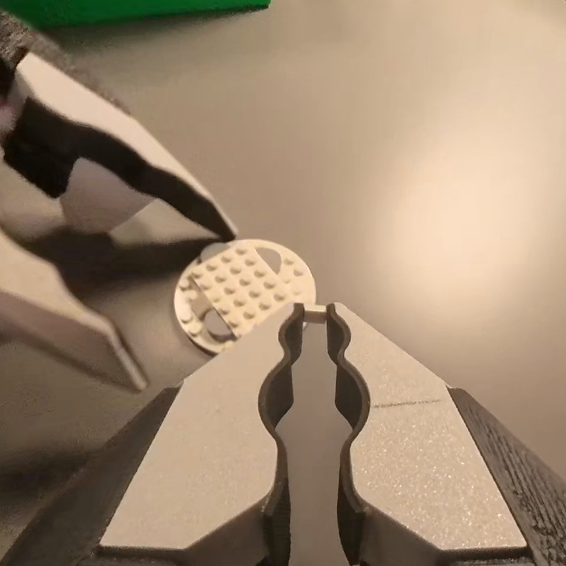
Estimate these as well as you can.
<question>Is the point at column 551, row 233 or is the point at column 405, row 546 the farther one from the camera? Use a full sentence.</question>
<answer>Between the point at column 405, row 546 and the point at column 551, row 233, the one that lies farther from the camera is the point at column 551, row 233.</answer>
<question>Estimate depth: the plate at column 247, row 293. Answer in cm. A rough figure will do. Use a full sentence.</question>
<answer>The photo places the plate at column 247, row 293 at a depth of 20 centimetres.</answer>
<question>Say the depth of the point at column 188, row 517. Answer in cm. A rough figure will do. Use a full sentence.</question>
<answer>Along the camera's viewing axis, the point at column 188, row 517 is 7 centimetres out.</answer>
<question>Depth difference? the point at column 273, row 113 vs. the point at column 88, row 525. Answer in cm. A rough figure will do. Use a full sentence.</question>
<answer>The range offset of the point at column 273, row 113 beyond the point at column 88, row 525 is 22 centimetres.</answer>
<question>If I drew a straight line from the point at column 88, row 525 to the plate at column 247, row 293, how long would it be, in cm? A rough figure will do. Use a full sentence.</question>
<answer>The actual distance between the point at column 88, row 525 and the plate at column 247, row 293 is close to 14 centimetres.</answer>
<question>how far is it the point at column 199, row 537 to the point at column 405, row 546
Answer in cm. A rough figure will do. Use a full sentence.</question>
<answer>Taking depth into account, the point at column 199, row 537 and the point at column 405, row 546 are 3 centimetres apart.</answer>
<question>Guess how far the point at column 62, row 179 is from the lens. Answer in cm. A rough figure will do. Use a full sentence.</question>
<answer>Looking through the camera, the point at column 62, row 179 is about 21 centimetres away.</answer>
